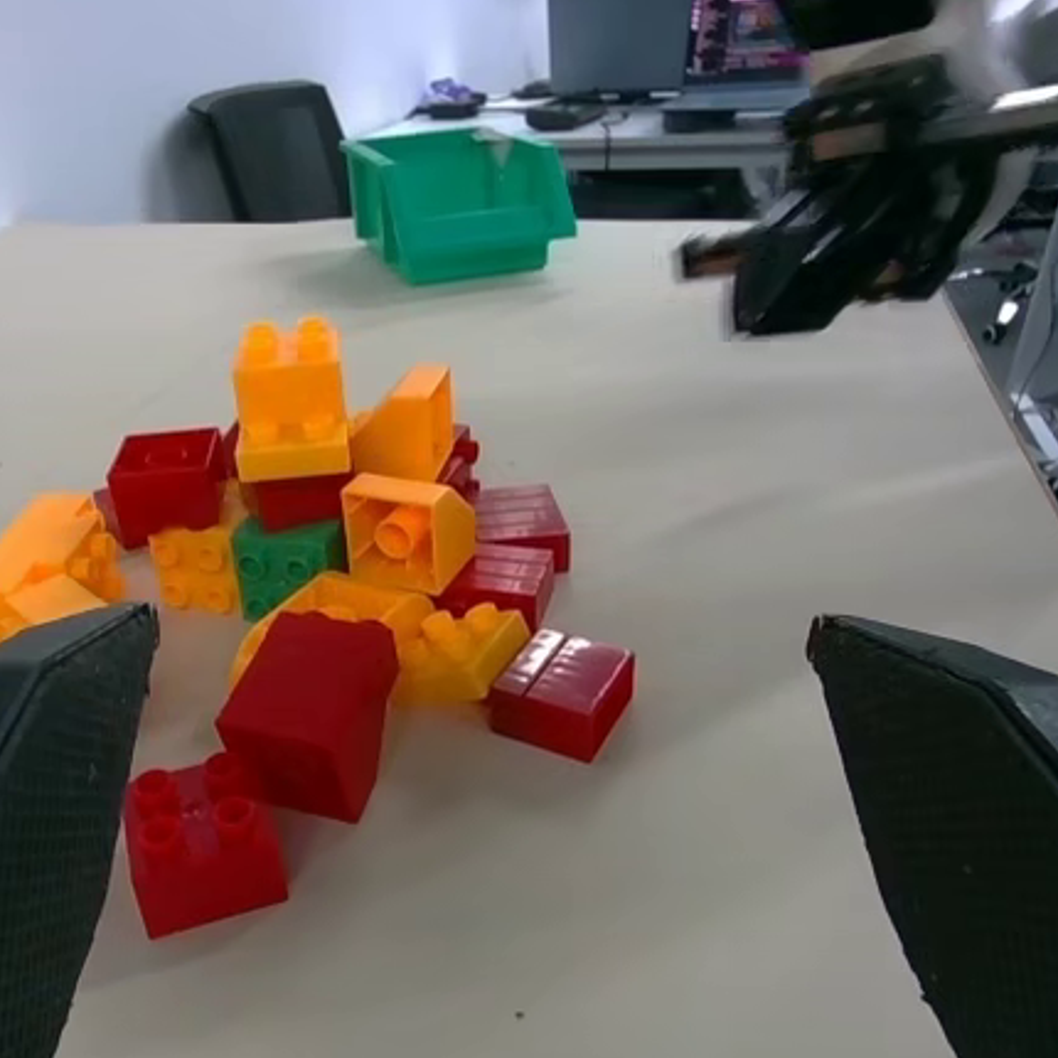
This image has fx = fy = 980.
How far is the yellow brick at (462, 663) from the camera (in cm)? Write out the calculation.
Real size ~ 2.1 cm
Opposite edges: (462, 621), (462, 702)
Size in pixels = 702 - 621 = 81 px
Distance = focal length * real size / size in pixels = 980 * 2.1 / 81 = 25.4 cm
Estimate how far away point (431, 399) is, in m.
0.311
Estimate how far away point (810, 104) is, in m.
0.286
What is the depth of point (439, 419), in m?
0.316
